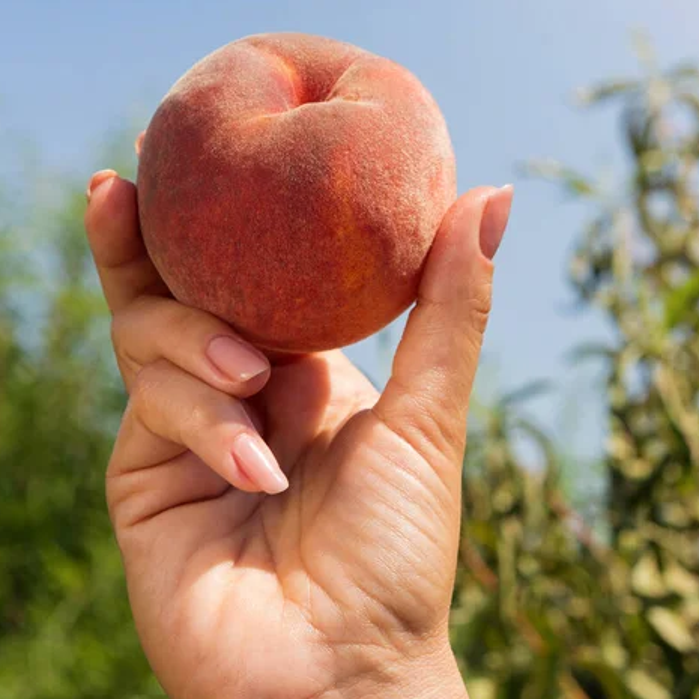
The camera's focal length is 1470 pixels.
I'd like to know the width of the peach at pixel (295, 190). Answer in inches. 2.8 in
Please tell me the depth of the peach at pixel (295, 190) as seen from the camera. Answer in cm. 31.7 cm
